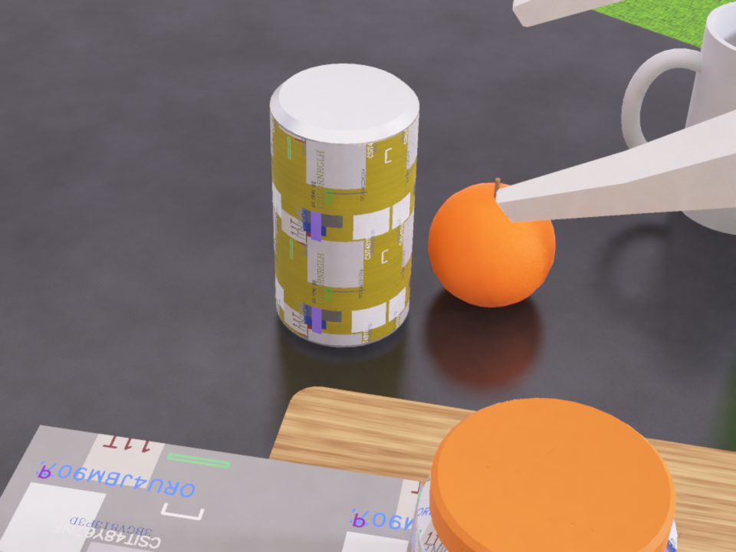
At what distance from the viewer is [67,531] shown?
0.49 meters

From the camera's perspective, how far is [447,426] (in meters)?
0.57

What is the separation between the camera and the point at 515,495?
399 mm

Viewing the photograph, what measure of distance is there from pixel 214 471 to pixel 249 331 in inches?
4.60

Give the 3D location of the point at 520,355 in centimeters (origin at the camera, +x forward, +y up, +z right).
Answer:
(61.2, -3.8, 7.3)

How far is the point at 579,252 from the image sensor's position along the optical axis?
678 millimetres

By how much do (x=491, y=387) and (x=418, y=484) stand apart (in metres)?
0.09

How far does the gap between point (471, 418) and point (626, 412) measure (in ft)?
0.59

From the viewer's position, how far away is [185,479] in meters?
0.51

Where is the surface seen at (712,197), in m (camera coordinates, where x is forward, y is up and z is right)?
(0.386, 0.024, 0.104)

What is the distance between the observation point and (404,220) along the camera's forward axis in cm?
58.2

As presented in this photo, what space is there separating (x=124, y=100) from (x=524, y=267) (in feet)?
1.02

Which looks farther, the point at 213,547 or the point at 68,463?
the point at 68,463

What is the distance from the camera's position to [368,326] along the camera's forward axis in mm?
604

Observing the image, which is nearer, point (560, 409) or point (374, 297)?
point (560, 409)

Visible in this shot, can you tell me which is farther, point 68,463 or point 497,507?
point 68,463

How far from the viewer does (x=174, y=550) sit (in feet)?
1.59
